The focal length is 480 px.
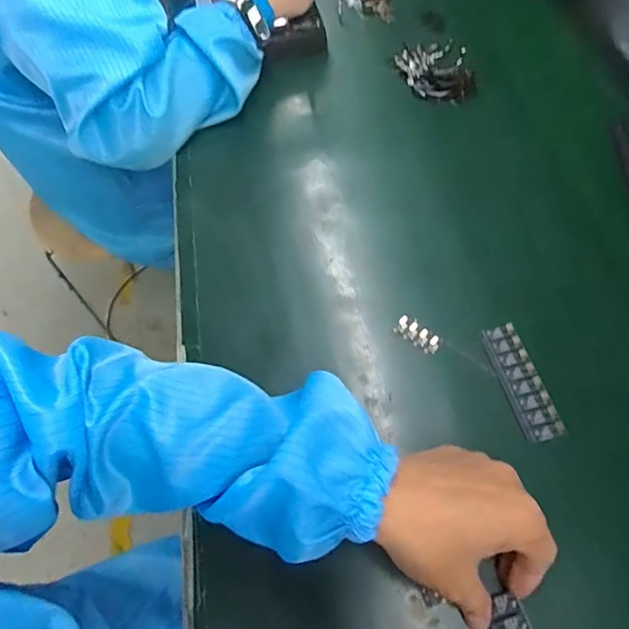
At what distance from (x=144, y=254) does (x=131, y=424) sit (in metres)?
0.587

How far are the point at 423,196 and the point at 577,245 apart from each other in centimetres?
15.7

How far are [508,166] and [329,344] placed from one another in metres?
0.275

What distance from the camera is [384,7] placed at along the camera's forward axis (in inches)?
24.14

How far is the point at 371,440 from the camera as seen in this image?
0.870ft

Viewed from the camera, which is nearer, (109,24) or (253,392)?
(253,392)

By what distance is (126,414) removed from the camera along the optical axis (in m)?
0.277

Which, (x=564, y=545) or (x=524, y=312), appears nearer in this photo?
(x=564, y=545)

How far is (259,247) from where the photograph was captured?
0.451m

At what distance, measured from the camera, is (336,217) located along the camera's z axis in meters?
0.464

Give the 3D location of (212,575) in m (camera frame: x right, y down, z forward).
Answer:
(-0.067, 0.173, 0.321)

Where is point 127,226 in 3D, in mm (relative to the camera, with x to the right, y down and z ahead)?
(-297, -139, 767)

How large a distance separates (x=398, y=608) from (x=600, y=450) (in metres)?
0.213

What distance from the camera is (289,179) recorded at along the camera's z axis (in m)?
0.501

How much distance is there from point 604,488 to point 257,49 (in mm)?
536

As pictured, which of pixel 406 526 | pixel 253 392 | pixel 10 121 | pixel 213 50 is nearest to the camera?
pixel 406 526

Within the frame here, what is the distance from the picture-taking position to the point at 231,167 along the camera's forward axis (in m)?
0.515

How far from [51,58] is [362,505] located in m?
0.468

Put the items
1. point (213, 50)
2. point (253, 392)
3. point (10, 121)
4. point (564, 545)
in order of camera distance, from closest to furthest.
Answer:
point (253, 392), point (564, 545), point (213, 50), point (10, 121)

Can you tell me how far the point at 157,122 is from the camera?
1.562 feet

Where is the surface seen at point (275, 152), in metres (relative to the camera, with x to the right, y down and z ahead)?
(-0.043, -0.177, 0.530)

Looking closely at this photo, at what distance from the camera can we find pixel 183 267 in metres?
0.445
